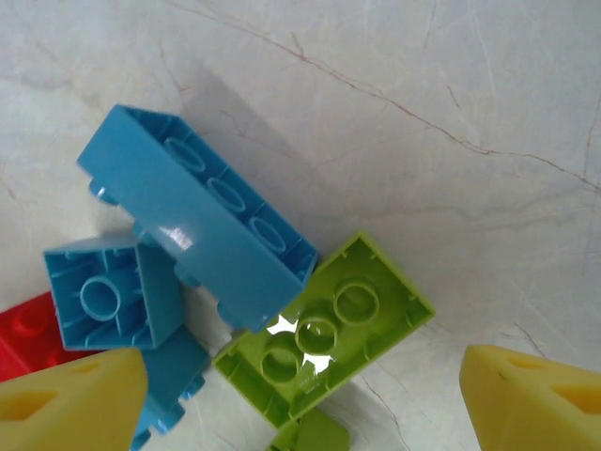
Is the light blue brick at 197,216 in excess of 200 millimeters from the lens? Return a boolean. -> false
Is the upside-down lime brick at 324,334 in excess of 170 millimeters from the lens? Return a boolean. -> false
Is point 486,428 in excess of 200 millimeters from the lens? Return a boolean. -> false
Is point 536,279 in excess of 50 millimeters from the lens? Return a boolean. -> true
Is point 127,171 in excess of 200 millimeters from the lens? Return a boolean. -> false
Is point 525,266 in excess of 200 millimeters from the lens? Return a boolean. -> false
